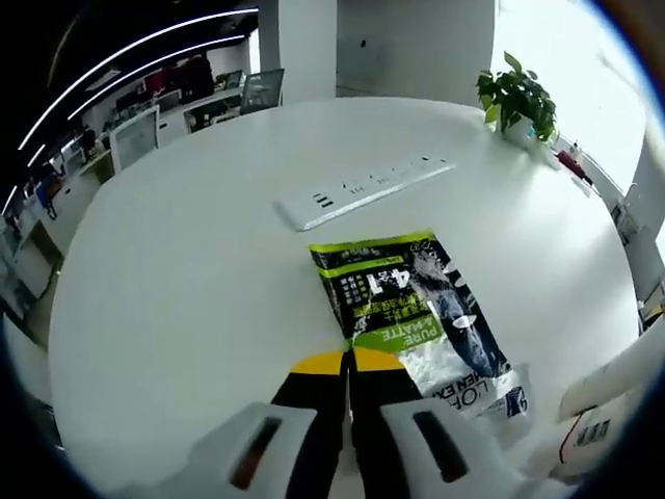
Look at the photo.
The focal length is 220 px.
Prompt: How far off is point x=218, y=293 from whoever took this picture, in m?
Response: 0.155m.

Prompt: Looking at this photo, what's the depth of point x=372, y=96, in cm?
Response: 246.3cm.

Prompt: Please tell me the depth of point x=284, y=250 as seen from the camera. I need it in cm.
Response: 18.5cm.

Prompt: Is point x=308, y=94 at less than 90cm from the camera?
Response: No.

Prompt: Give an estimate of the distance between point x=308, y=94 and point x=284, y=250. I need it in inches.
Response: 103.5in.

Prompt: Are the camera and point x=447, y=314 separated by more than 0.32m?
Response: No.

